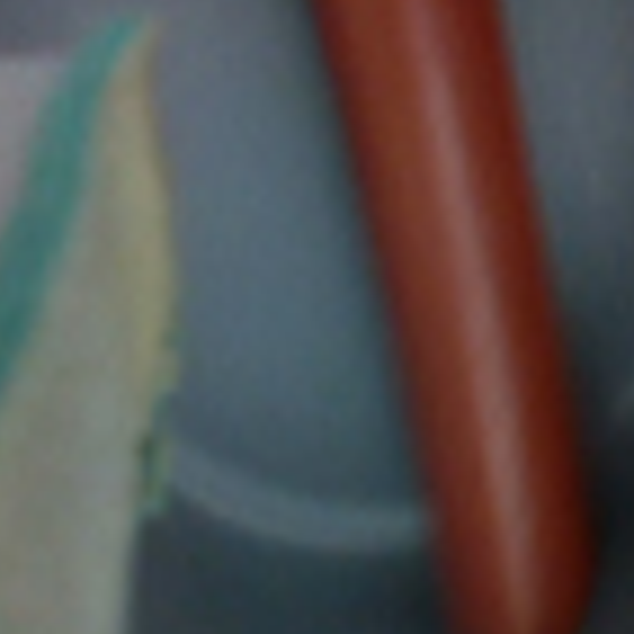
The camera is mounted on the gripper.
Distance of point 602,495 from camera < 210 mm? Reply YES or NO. YES
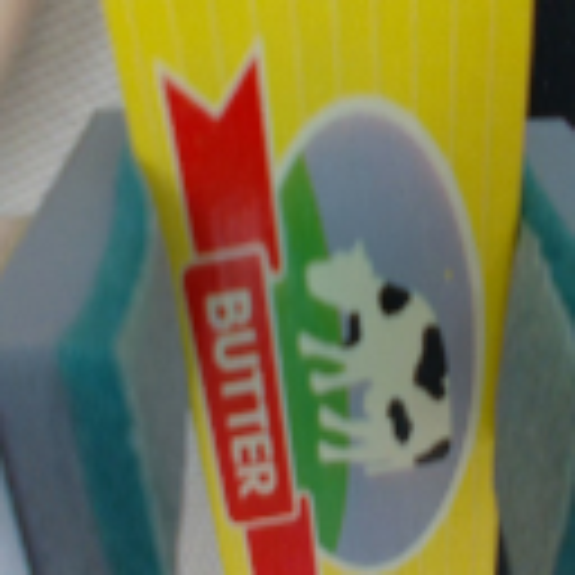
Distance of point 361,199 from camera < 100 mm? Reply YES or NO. YES
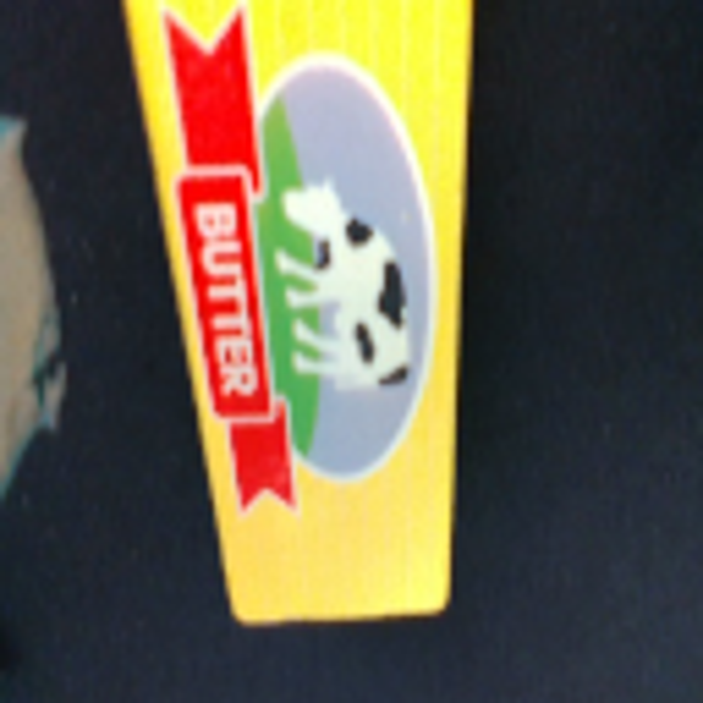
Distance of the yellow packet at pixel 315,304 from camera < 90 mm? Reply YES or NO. YES
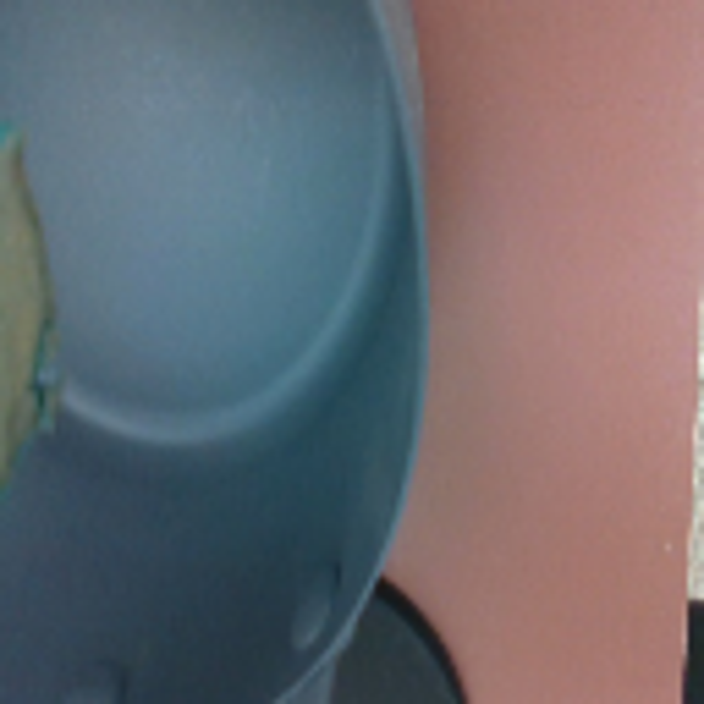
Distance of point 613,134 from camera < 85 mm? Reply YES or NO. NO
